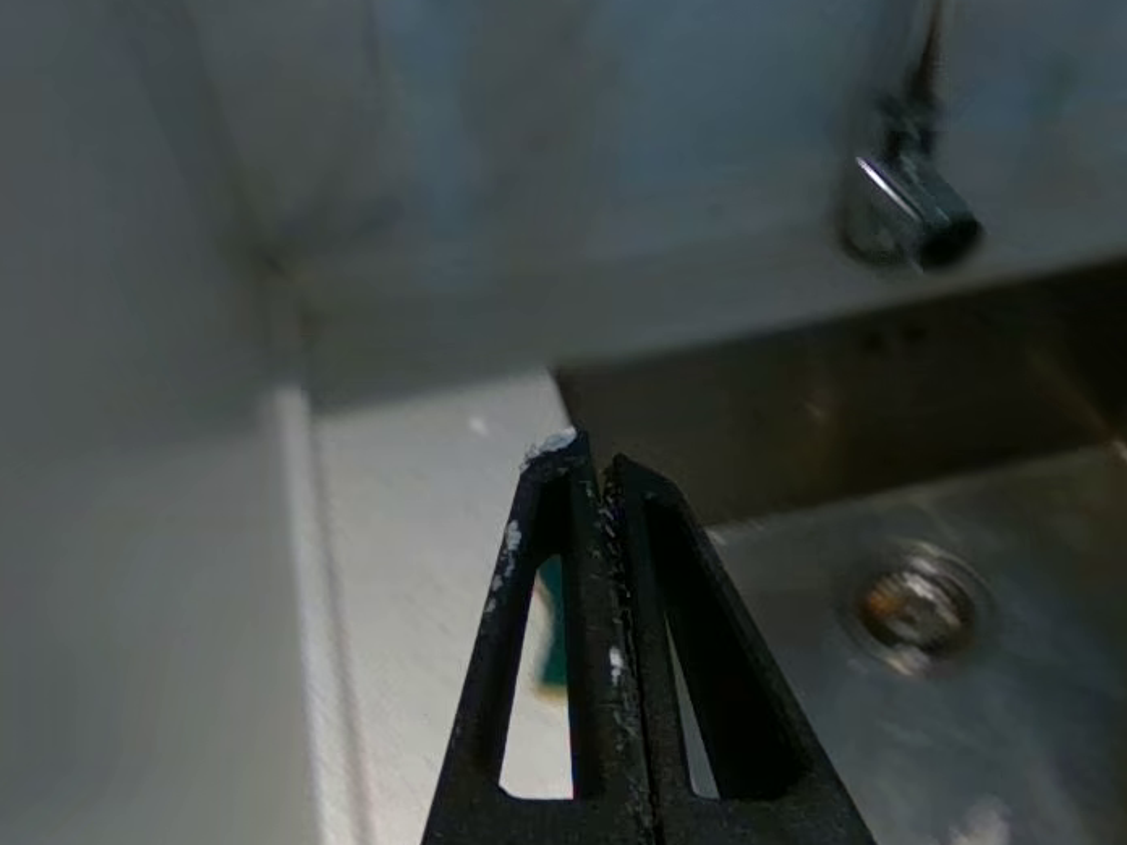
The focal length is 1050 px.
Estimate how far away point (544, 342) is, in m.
0.691
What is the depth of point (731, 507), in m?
0.856
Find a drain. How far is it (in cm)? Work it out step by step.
Location: (915, 601)
Opposite edges: (881, 569), (962, 650)
Size in pixels = sqrt((962 - 881)^2 + (650 - 569)^2) = 115 px
True size: about 8.8 cm
Distance = focal length * true size / size in pixels = 1050 * 8.8 / 115 = 80.3 cm
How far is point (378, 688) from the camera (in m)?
0.535
